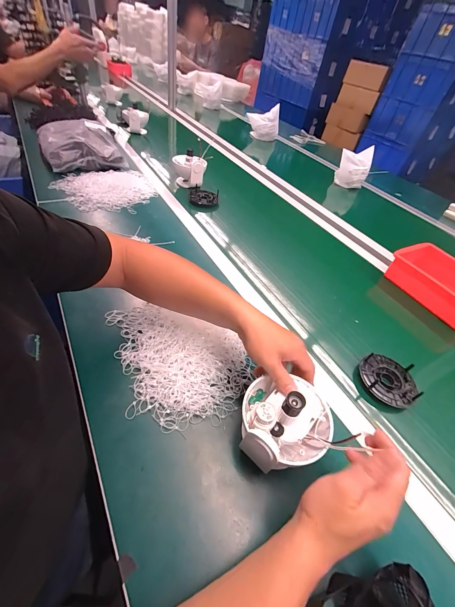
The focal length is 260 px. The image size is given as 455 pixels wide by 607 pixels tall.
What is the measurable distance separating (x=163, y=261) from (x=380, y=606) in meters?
0.47

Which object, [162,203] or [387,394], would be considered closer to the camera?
[387,394]

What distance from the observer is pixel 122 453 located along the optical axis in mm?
354

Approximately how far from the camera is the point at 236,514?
0.33 m

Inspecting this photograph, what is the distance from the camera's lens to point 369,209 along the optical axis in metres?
1.29

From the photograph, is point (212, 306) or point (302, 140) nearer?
point (212, 306)

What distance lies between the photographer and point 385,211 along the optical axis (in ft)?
4.06

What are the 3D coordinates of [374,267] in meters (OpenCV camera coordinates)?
(0.433, -0.106, 0.777)

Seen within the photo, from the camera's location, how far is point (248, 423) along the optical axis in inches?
12.88

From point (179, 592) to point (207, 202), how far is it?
2.815 feet

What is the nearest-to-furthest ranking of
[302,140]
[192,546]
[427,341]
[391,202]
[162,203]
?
1. [192,546]
2. [427,341]
3. [162,203]
4. [391,202]
5. [302,140]

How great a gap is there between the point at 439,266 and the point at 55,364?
2.968 feet

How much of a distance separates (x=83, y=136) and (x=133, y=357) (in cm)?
85.3

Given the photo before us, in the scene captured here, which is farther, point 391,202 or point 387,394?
point 391,202

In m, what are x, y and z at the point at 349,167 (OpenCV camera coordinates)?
(0.523, -0.582, 1.136)

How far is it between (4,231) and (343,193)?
1.30 meters

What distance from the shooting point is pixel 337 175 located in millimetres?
1180

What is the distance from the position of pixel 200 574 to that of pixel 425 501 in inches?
12.23

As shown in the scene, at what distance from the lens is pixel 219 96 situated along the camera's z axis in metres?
1.85

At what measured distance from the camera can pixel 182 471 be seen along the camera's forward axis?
35.2cm

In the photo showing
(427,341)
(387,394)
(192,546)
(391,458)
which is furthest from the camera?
(427,341)

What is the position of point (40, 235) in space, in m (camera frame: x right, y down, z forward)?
(-0.200, -0.072, 0.282)

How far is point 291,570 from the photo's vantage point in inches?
8.93
